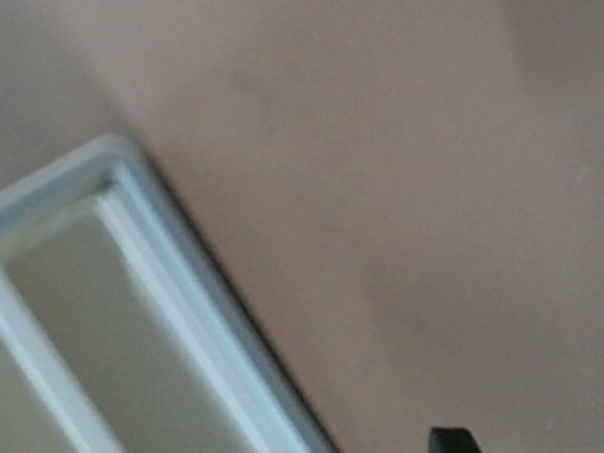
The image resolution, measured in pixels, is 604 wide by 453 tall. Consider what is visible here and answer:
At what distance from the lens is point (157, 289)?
347 mm

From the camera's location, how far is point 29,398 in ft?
1.00

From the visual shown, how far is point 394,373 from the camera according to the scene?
1.051 feet

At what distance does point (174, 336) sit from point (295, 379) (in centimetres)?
5.8

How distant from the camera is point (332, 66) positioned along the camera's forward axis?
0.871 ft

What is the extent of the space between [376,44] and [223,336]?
6.17 inches

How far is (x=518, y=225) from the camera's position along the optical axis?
0.25m

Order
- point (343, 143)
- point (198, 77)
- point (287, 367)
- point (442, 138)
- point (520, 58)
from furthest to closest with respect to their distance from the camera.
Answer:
point (287, 367) → point (198, 77) → point (343, 143) → point (442, 138) → point (520, 58)

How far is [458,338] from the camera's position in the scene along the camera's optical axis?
291 millimetres

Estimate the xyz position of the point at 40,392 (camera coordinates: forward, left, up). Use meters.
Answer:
(0.303, 0.100, -0.063)

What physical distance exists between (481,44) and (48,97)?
0.23m

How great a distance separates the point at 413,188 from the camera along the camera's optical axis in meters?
0.27

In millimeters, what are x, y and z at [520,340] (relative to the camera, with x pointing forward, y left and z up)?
(274, -72, -37)

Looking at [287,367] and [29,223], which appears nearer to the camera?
[29,223]

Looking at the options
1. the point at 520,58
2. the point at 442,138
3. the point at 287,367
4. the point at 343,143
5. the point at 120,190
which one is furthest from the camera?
the point at 287,367

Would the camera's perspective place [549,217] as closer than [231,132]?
Yes

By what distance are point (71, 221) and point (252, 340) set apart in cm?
9.5

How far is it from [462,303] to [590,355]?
0.143 feet

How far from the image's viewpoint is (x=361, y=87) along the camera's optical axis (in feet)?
0.86

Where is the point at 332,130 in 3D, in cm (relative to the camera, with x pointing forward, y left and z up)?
(27.9, -1.0, 3.4)

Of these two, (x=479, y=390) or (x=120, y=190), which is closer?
(x=479, y=390)

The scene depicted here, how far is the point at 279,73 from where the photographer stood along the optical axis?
0.923 feet

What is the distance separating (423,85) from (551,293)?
0.08m
